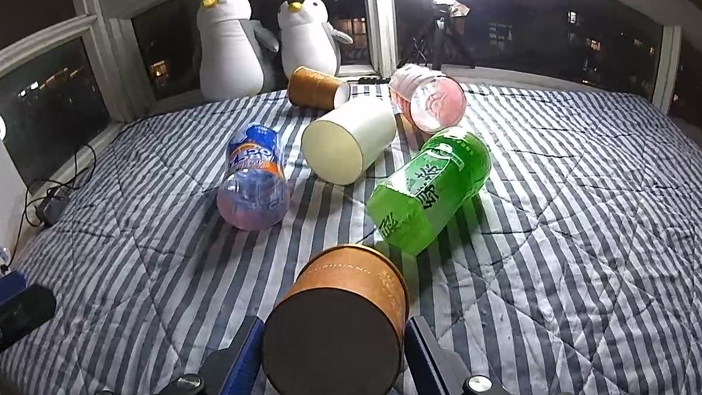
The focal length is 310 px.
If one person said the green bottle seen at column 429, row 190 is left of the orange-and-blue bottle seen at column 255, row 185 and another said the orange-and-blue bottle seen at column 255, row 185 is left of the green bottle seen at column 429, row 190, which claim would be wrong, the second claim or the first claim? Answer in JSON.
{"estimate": "the first claim"}

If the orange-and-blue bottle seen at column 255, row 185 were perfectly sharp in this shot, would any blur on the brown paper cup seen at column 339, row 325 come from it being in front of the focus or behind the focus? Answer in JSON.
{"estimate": "in front of the focus"}

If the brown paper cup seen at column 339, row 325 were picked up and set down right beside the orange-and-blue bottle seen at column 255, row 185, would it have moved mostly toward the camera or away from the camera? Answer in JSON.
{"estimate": "away from the camera"}

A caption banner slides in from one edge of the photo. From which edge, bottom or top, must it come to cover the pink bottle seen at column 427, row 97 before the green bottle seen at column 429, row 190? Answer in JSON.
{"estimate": "top"}

